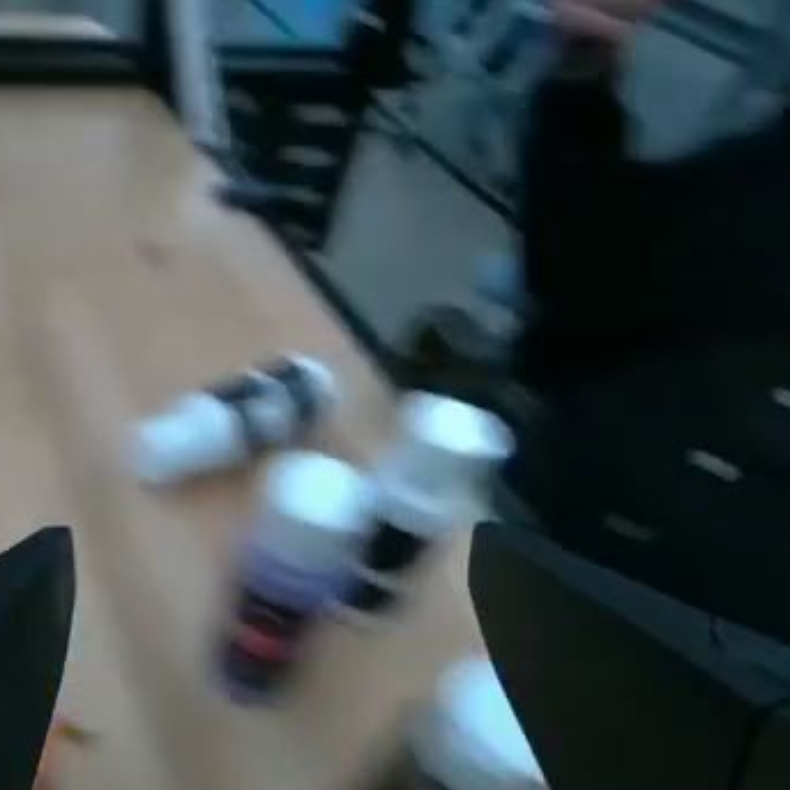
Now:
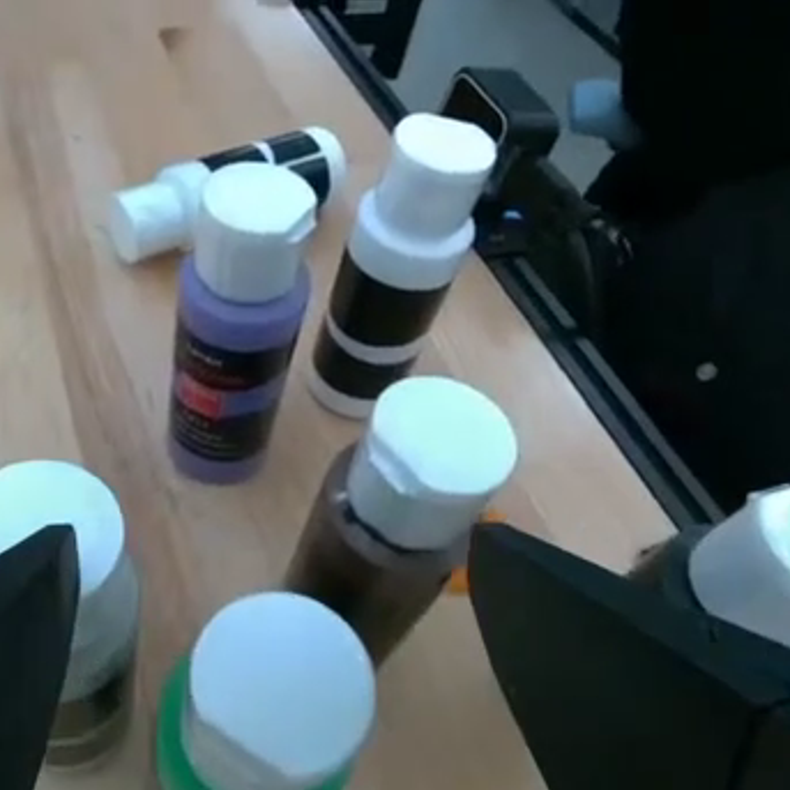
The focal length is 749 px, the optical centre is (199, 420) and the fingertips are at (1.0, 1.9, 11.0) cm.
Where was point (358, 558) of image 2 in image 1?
out of view
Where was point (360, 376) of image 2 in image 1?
[375, 597]
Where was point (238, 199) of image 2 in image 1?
[303, 493]
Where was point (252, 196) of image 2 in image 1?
[309, 491]
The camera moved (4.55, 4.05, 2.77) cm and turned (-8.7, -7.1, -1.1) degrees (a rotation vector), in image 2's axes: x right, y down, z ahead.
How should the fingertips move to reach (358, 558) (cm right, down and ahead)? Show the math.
In image 1: out of view, so can't triangulate
Depth ~ 14.6 cm
Right of the camera = (x - centre x) * depth / focal length = (358 - 199) * 14.6 / 749 = 3.1 cm
Down from the camera = (y - centre y) * depth / focal length = (558 - 420) * 14.6 / 749 = 2.7 cm
Offset = (right, down, depth) - fingertips = (3.1, 2.7, 14.6) - (1.0, 1.9, 11.0) = (2.1, 0.8, 3.6) cm
Would closing now pinch that exact spot? no
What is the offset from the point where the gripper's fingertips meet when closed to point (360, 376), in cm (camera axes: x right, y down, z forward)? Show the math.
In image 1: (375, 597)
Lens distortion: small
Without the rotation = (375, 597) rotated by (8.7, 7.1, 1.1) degrees = (468, 489)
Shift in y = 489 - 376 = 113 px
Pixels from centre = 489 - 420 = 69 px
Depth = (focal length * move down - pixels from centre * move ahead) / shift = (749 * 4.05 - 69 * 2.77) / 113 = (3033.45 - 191.13) / 113 = 2842.32 / 113 = 25.2 cm
Right of the camera = (x - centre x) * depth / focal length = (360 - 199) * 25.2 / 749 = 5.4 cm
Down from the camera = (y - centre y) * depth / focal length = (376 - 420) * 25.2 / 749 = -1.5 cm
Offset = (right, down, depth) - fingertips = (5.4, -1.5, 25.2) - (1.0, 1.9, 11.0) = (4.4, -3.4, 14.2) cm
Would closing now pinch that exact spot? no
